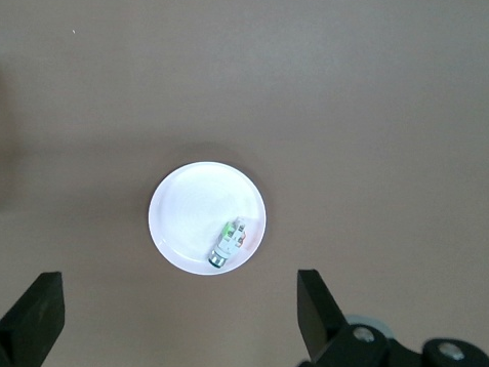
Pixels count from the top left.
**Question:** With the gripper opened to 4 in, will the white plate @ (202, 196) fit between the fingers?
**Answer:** No

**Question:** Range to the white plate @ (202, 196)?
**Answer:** About 631 mm.

